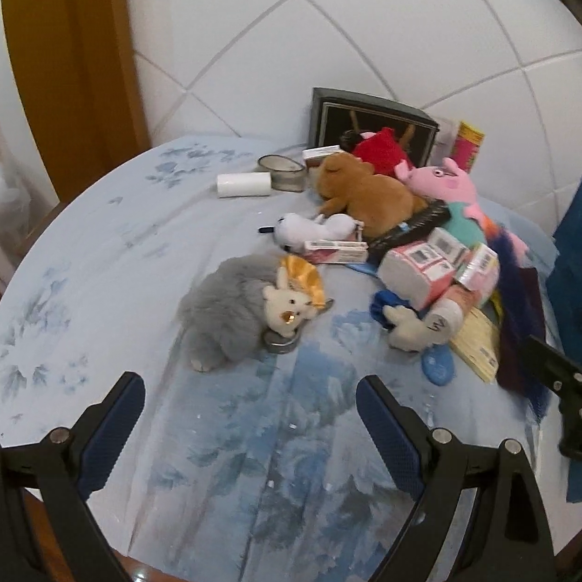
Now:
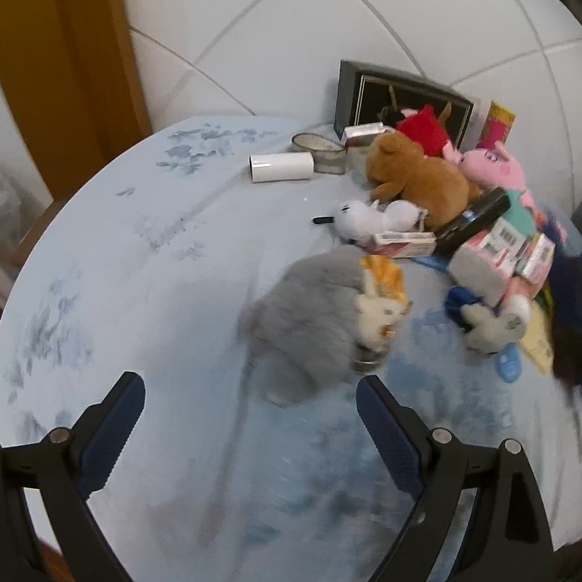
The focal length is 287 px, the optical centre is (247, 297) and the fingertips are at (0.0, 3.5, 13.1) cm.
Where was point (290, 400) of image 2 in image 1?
[207, 368]
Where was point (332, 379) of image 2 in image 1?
[240, 353]
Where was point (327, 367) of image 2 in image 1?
[232, 340]
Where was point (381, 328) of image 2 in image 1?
[283, 314]
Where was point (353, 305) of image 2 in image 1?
[261, 293]
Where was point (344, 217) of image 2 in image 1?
[279, 226]
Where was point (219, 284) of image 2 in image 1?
[172, 277]
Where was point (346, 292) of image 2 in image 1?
[257, 283]
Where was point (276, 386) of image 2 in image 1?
[197, 356]
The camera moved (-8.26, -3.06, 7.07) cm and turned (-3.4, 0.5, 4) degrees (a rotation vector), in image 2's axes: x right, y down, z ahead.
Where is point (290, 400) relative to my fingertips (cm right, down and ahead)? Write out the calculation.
In image 1: (207, 368)
Lens distortion: small
Corrected for the turn = (207, 368) rotated by (3.4, -0.5, -4) degrees = (209, 353)
Disparity in x = 209 − 290 = -81 px
Pixels from centre = 209 − 247 = -38 px
Depth = (focal length × move right − pixels from centre × move ahead) / disparity = (287 × (-8.26) − (-38) × 7.07) / (-81) = (-2370.62 − (-268.66)) / (-81) = -2101.96 / (-81) = 26.0 cm
Right of the camera ≈ 4.1 cm
Down from the camera ≈ 9.9 cm
Offset = (right, down, depth) − fingertips = (4.1, 9.9, 26.0) − (0.0, 3.5, 13.1) = (4.1, 6.4, 12.9) cm
If I closed now, would that point be between the fingertips? no
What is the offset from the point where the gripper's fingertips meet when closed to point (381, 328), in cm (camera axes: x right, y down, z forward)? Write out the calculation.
In image 1: (283, 314)
Lens distortion: too large to triangulate
Estimated depth ≈ 23.6 cm
Right of the camera ≈ 12.0 cm
Down from the camera ≈ 2.8 cm
Offset = (right, down, depth) − fingertips = (12.0, 2.8, 23.6) − (0.0, 3.5, 13.1) = (12.0, -0.7, 10.5) cm
If I closed now, would that point be between the fingertips? no
